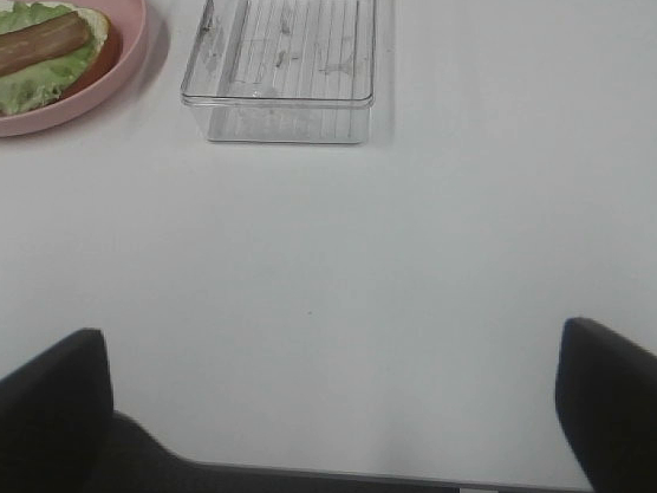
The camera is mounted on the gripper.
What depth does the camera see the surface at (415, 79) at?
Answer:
0.456 m.
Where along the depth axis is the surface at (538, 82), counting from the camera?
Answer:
0.448 m.
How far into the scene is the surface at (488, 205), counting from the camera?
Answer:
0.392 m.
